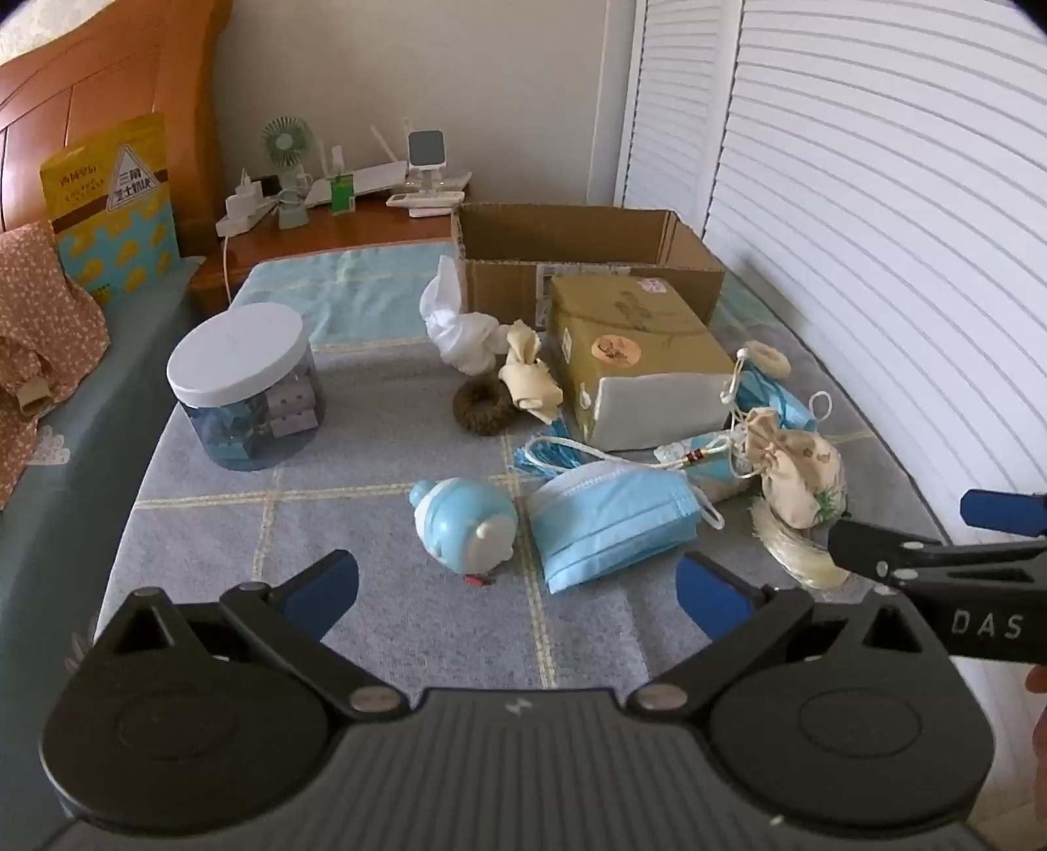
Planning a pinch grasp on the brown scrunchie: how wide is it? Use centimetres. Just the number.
4.0
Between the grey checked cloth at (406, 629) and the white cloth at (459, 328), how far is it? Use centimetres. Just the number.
19.3
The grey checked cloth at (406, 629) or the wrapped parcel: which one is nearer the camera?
grey checked cloth
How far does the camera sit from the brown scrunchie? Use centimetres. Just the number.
32.1
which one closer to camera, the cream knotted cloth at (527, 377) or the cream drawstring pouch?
cream drawstring pouch
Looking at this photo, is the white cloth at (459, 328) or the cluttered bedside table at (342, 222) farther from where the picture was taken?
cluttered bedside table
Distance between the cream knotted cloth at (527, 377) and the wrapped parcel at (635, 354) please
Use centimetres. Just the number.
7.2
